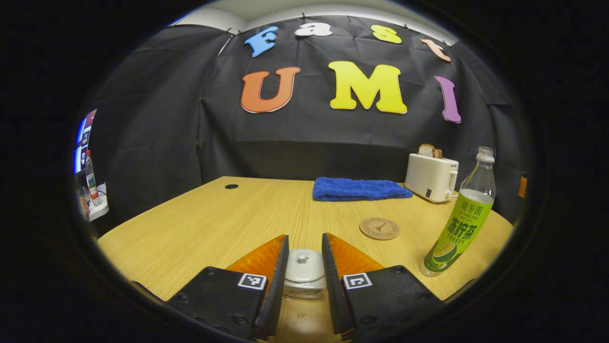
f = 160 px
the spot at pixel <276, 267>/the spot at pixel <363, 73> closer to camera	The spot at pixel <276, 267>.
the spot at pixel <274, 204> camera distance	40.4 centimetres.
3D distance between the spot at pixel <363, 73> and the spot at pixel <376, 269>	75.1 centimetres.
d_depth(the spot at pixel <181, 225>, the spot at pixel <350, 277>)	17.2 centimetres.
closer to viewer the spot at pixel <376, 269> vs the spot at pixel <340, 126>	The spot at pixel <376, 269>.
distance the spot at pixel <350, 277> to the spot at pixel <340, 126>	58.6 centimetres.
